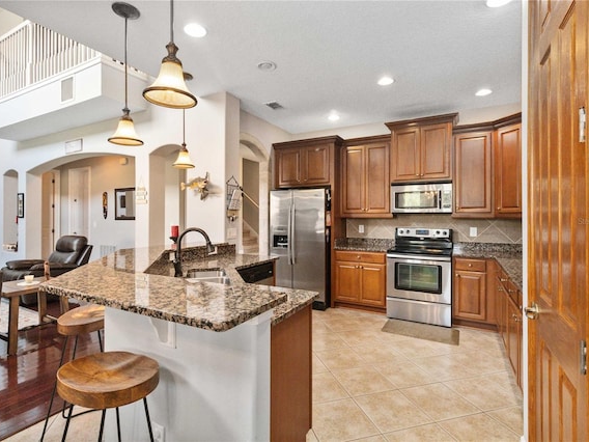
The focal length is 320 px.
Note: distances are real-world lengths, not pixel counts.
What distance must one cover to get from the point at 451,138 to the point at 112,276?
4043 mm

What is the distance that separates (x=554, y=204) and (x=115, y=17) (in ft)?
9.60

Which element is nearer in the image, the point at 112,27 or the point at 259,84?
the point at 112,27

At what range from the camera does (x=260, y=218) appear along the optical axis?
5.18m

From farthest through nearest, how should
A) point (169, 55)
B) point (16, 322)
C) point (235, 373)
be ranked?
1. point (16, 322)
2. point (169, 55)
3. point (235, 373)

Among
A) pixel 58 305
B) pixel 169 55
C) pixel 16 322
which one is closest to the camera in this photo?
pixel 169 55

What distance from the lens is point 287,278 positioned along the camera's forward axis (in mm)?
4706

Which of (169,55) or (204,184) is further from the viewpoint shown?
(204,184)

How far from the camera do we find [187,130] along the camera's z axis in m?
4.02

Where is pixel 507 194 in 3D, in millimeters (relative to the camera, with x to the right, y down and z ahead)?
(2462, -306, 3779)

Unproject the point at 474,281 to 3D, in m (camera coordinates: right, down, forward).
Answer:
(2.10, 0.71, 3.80)

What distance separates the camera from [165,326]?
141 cm

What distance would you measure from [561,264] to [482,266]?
303 centimetres

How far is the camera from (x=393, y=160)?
4.40 meters

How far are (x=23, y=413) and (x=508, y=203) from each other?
484 centimetres

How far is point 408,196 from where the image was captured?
172 inches

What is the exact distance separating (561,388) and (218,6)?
2.75m

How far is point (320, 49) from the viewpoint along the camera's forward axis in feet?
9.28

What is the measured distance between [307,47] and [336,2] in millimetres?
596

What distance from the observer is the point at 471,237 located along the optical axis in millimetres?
4384

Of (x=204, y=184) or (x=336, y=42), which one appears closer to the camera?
(x=336, y=42)

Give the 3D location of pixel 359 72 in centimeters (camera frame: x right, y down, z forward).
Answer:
(66, -152, 328)

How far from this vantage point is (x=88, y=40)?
2652 millimetres
